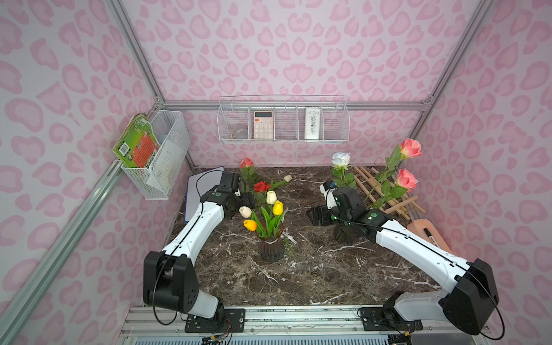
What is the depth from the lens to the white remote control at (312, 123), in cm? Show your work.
Opposite edges: (312, 107), (312, 139)
True size ≈ 13.5 cm
Apparent size = 139 − 107 = 32 px
Focal length ≈ 220 px
Distance from the camera = focal length × true size ÷ apparent size = 220 × 13.5 ÷ 32 = 92.8 cm
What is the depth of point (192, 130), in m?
1.093
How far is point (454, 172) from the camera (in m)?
0.879
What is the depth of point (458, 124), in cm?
85.5
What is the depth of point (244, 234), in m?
0.966
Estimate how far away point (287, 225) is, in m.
0.991
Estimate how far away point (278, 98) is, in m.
0.970
